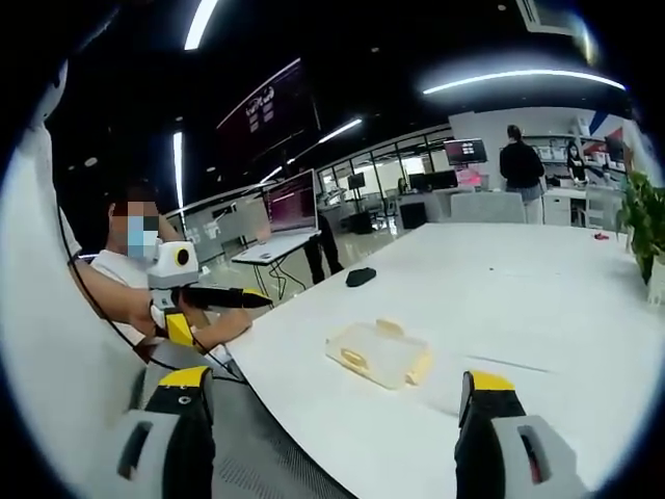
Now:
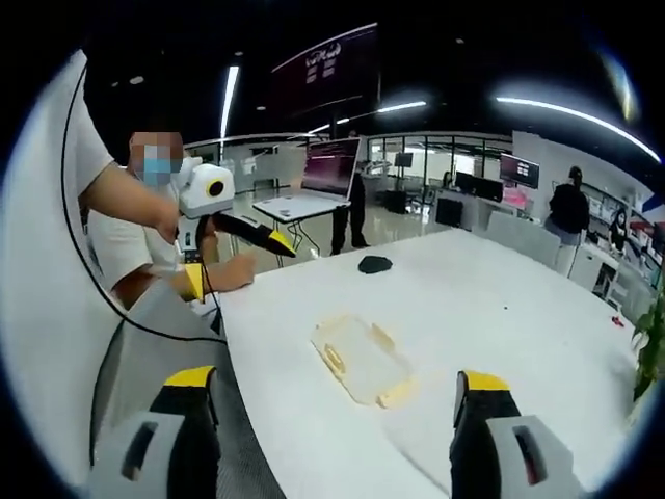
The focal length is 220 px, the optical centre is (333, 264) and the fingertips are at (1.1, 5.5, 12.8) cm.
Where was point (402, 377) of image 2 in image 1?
[420, 352]
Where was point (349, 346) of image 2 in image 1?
[363, 344]
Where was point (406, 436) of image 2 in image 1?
[445, 399]
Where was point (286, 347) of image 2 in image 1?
[304, 367]
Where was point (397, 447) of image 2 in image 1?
[439, 410]
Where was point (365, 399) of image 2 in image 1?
[395, 384]
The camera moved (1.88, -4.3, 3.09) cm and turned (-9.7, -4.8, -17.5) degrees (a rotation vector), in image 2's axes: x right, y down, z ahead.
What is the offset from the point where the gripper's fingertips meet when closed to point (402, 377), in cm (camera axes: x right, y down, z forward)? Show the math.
Match in image 1: (420, 352)
Lens distortion: large, but it has little effect on this depth
With the camera's turn undone = (420, 352) rotated by (9.7, 4.8, 17.5) degrees = (411, 337)
Shift in y = 337 - 377 = -40 px
Pixels from centre = 337 - 264 = 73 px
Depth = (focal length * move down - pixels from centre * move ahead) / shift = (220 * (-4.3) - 73 * 3.09) / (-40) = (-946 - 225.57) / (-40) = -1171.57 / (-40) = 29.3 cm
Right of the camera ~ 10.6 cm
Down from the camera ~ 17.4 cm
Offset = (right, down, depth) - fingertips = (10.6, 17.4, 29.3) - (1.1, 5.5, 12.8) = (9.5, 11.9, 16.5) cm
Is that point where the fingertips would close? no
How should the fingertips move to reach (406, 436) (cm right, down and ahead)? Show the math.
Match in image 1: (445, 399)
Lens distortion: too large to triangulate
Depth by eye ~ 20.6 cm
Right of the camera ~ 9.4 cm
Down from the camera ~ 22.0 cm
Offset = (right, down, depth) - fingertips = (9.4, 22.0, 20.6) - (1.1, 5.5, 12.8) = (8.3, 16.5, 7.8) cm
Is that point where the fingertips would close? no
